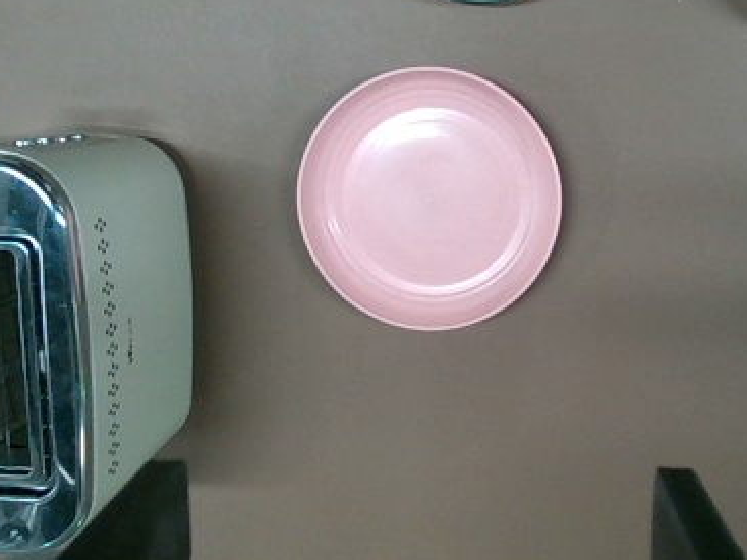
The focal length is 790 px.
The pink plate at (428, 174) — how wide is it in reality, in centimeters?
about 19.9cm
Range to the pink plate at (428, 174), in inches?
about 23.9in
